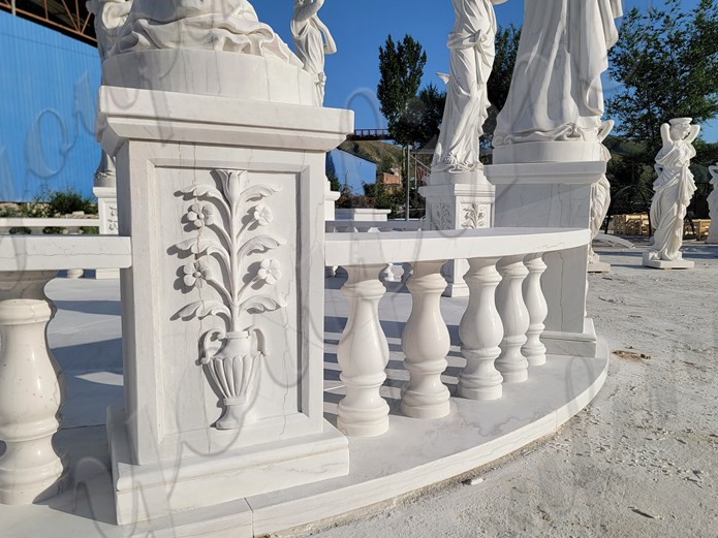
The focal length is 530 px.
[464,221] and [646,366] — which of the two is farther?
[464,221]

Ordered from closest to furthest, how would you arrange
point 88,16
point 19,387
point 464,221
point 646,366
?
point 19,387 → point 646,366 → point 464,221 → point 88,16

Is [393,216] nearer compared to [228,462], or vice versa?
[228,462]

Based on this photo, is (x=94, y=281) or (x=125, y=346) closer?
(x=125, y=346)

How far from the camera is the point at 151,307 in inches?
59.5

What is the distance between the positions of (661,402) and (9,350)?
9.56 feet

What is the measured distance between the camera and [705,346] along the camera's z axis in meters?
3.98

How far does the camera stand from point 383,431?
82.0 inches

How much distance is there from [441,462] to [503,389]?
2.76 feet

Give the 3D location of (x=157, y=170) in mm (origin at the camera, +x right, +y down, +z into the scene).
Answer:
(-561, -273, 1491)

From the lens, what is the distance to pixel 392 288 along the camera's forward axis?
6588 mm

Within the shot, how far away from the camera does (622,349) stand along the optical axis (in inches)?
153

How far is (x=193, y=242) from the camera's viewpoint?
1538mm

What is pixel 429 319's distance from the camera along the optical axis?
2182 mm

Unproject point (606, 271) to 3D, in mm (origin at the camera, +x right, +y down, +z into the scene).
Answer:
(4266, 38, 9136)

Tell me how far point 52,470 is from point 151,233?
82 centimetres

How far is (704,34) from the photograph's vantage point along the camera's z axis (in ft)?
72.4

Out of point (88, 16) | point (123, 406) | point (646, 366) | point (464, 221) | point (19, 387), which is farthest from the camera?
point (88, 16)

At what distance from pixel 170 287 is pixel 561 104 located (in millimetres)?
2917

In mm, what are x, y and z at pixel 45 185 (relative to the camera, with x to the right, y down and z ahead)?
(-8472, -2260, 14511)

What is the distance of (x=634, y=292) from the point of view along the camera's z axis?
701 cm

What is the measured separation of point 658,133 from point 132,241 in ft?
85.7

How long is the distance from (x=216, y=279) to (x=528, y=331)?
6.60ft
